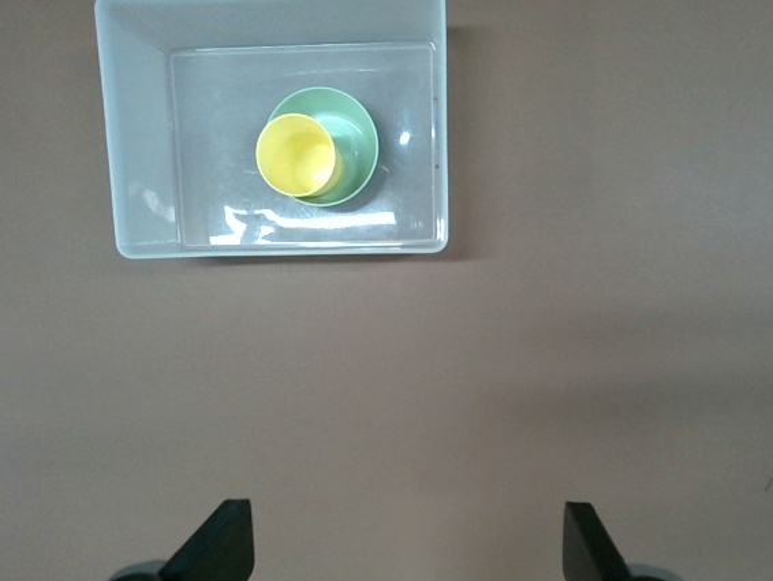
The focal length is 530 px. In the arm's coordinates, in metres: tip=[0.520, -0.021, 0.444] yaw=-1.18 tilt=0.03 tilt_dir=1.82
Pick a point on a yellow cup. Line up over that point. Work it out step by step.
Yellow cup: pixel (298, 160)
Spot straight below the gripper: (445, 355)
Gap right in the image ≈ -0.140 m
Gap up in the image ≈ 0.206 m
Image right, in the arm's axes = (cos(yaw), sin(yaw)) = (cos(-1.18), sin(-1.18)) = (0.381, -0.925)
Image up, in the arm's axes = (-sin(yaw), cos(yaw)) = (0.925, 0.381)
Move = gap right * image right + gap up * image up = -0.140 * (0.381, -0.925) + 0.206 * (0.925, 0.381) = (0.137, 0.208) m
Goal = tip + move = (0.520, -0.021) + (0.137, 0.208) = (0.657, 0.187) m
Length of the move = sqrt(0.137^2 + 0.208^2) = 0.249 m
Lined up already (within 0.02 m)? 0.249 >= 0.02, so no
